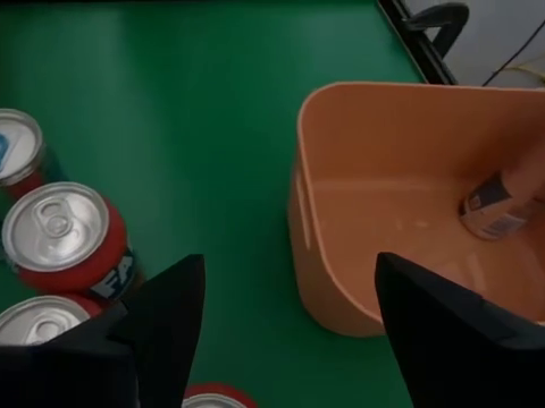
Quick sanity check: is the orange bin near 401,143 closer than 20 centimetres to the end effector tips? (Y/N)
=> N
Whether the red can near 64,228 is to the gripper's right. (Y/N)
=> N
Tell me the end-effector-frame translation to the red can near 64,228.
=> left by 11.1 centimetres / down by 2.6 centimetres / forward by 8.8 centimetres
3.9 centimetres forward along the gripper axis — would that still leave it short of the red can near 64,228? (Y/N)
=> Y
